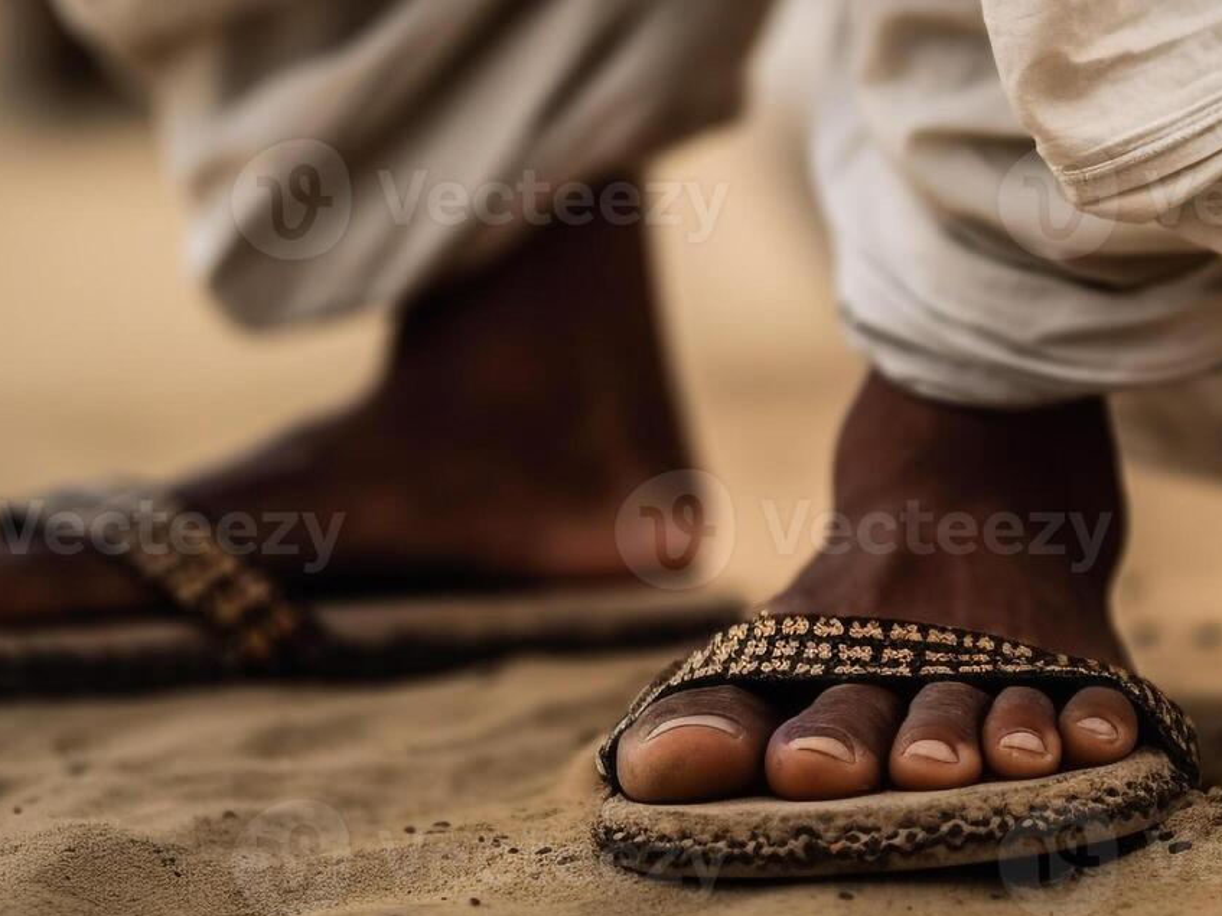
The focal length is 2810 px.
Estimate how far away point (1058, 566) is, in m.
0.60
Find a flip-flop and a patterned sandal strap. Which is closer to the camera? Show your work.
Flip-flop: at (250, 633), depth ≈ 71.0 cm
Patterned sandal strap: at (900, 668), depth ≈ 56.7 cm
Compare the depths: 56.7 < 71.0
Answer: patterned sandal strap
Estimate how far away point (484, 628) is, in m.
0.73
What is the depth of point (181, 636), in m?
0.71
